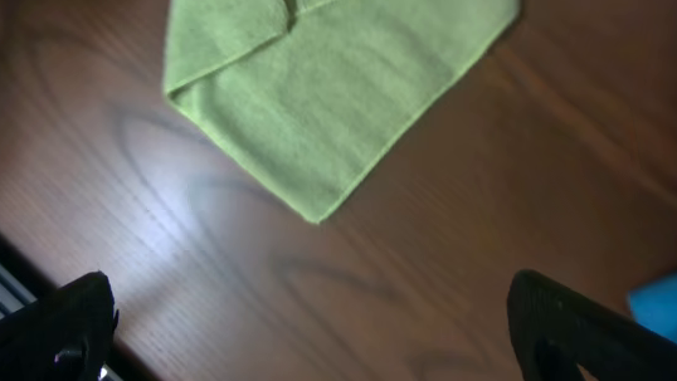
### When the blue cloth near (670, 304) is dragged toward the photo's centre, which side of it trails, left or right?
Right.

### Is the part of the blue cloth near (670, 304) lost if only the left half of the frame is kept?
Yes.

